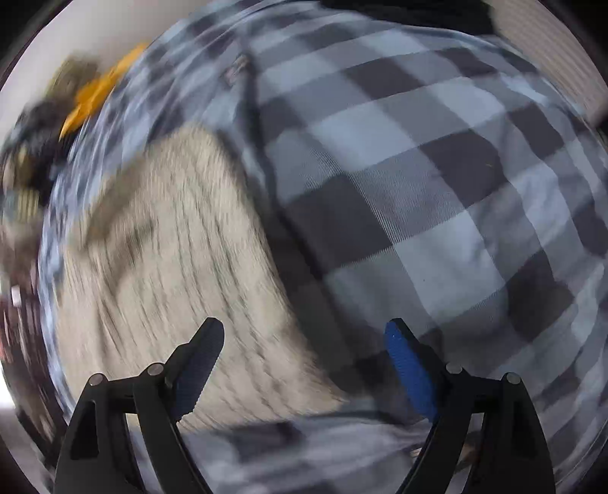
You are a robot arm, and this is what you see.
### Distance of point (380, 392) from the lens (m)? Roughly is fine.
Approx. 0.15 m

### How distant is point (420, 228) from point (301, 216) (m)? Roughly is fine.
Approx. 0.10 m

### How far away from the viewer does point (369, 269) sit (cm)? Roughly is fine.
Approx. 18 cm

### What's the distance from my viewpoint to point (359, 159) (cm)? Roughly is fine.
Approx. 19 cm

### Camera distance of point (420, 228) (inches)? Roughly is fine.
Approx. 7 in

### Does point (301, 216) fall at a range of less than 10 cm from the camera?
No

